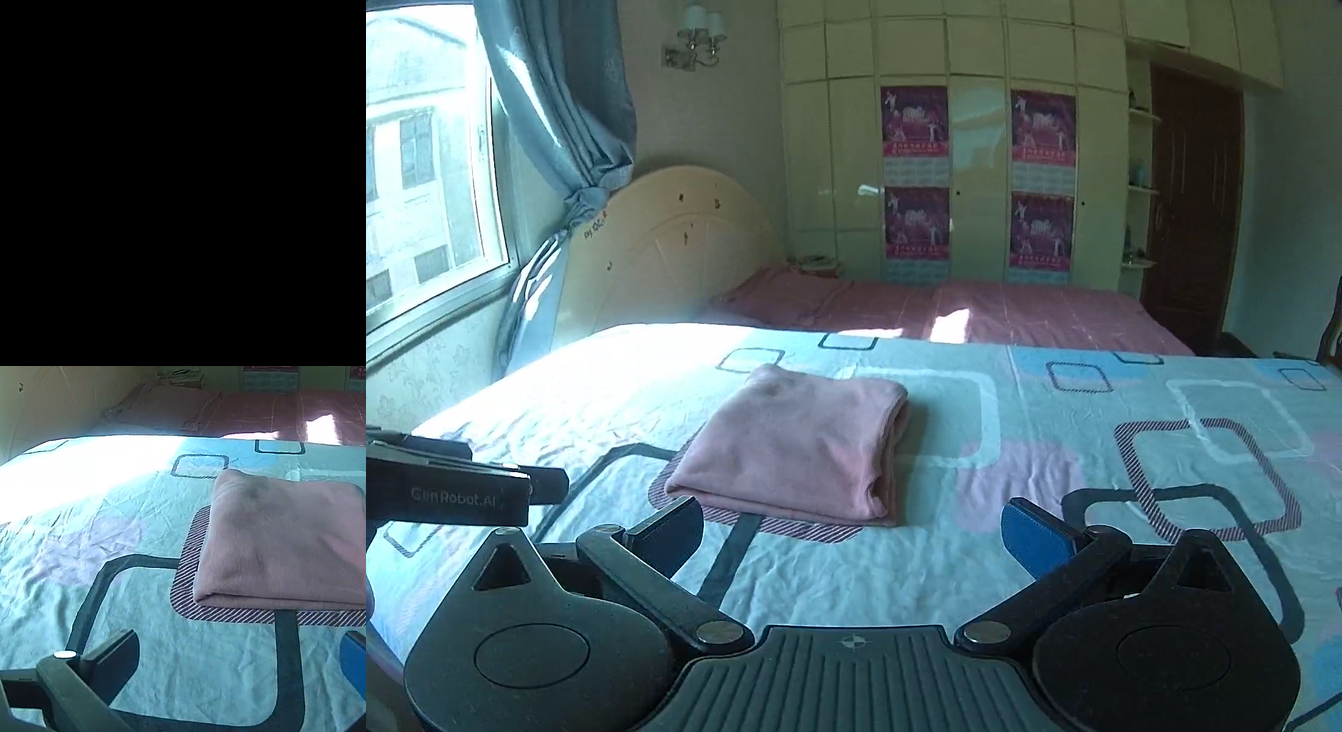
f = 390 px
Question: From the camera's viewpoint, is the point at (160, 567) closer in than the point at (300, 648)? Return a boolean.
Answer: false

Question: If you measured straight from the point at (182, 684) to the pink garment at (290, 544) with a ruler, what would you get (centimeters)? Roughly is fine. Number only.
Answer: 23

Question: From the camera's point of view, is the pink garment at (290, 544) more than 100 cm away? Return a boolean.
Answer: false

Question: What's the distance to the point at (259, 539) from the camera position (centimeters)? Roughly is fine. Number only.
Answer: 51

